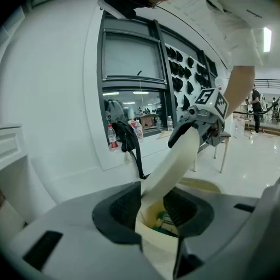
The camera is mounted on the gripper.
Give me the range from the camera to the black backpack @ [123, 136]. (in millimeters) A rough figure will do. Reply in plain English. Its depth is about 644 mm.
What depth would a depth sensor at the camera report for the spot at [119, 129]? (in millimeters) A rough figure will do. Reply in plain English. That's 646 mm.
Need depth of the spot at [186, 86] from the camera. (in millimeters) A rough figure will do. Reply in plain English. It's roughly 1319 mm from the lens.
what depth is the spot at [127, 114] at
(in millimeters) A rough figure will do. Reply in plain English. It's roughly 1051 mm from the lens.
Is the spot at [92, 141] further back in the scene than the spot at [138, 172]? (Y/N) N.
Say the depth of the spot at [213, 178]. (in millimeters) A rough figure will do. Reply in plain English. The camera is 605 mm from the spot at [213, 178].
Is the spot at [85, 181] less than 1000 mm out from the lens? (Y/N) Y.
